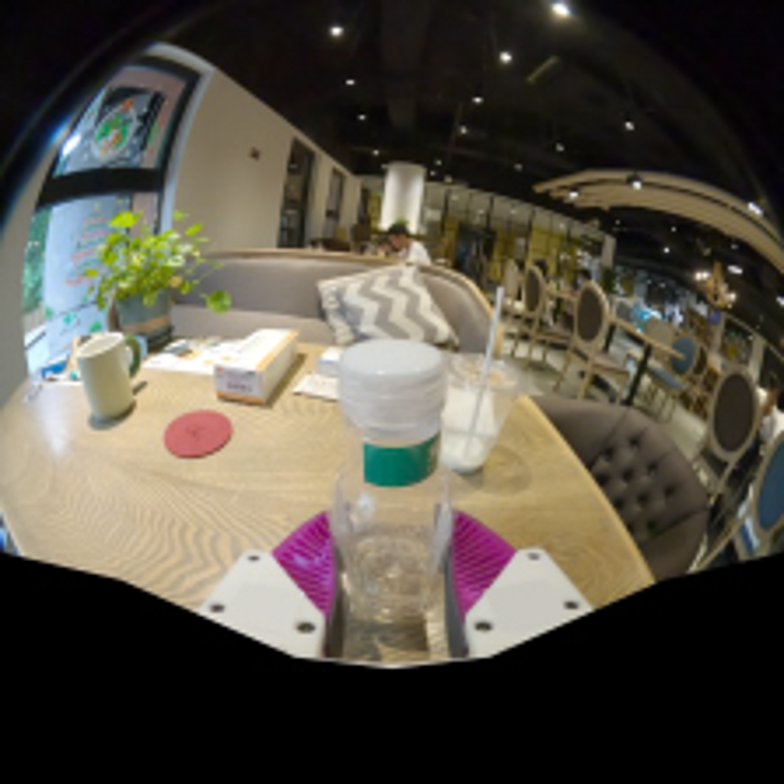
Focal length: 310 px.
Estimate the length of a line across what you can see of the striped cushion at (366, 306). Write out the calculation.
Physical size ≈ 48.8 cm
Edges: (323, 306), (435, 306)
Apparent size = 435 - 323 = 112 px
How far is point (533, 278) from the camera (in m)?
2.493
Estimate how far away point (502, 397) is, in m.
0.271
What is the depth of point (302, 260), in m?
1.356
